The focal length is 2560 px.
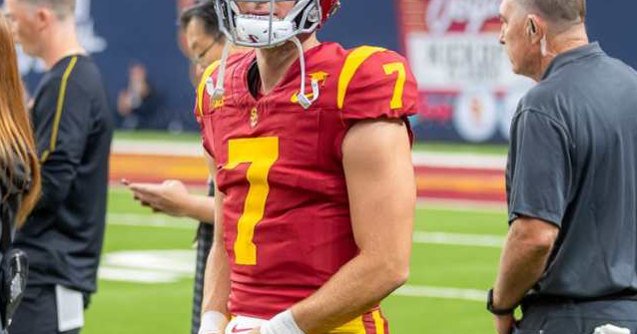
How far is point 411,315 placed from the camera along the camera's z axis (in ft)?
61.1

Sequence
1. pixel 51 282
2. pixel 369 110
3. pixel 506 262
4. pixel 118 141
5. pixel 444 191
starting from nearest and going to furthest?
pixel 369 110
pixel 506 262
pixel 51 282
pixel 444 191
pixel 118 141

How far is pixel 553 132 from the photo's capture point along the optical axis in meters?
7.88

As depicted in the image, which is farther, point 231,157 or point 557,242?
point 557,242

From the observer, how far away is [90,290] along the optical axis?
10.4 metres

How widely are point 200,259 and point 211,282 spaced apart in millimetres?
2964

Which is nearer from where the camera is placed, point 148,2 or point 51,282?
point 51,282

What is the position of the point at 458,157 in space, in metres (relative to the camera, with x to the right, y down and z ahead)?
(2.19, -0.16, 40.09)

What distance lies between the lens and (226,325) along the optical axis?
266 inches

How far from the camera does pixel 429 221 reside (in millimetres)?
28132

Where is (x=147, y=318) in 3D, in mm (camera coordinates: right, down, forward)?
(-1236, 1095, 18493)

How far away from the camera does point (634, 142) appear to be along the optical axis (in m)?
8.01

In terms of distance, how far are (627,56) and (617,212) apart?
32.4 metres

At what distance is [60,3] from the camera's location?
10857 mm

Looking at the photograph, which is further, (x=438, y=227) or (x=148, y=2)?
(x=148, y=2)

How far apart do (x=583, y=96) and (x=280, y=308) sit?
2.02 meters

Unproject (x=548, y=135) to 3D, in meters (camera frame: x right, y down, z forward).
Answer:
(0.71, -0.10, 7.89)

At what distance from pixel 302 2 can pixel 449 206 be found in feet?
79.4

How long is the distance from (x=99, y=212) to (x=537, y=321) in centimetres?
296

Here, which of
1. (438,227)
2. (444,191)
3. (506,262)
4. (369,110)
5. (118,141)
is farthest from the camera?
(118,141)

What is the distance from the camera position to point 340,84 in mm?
6070

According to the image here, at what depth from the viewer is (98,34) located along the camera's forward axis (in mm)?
50213

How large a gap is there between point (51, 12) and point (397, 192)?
4.96m
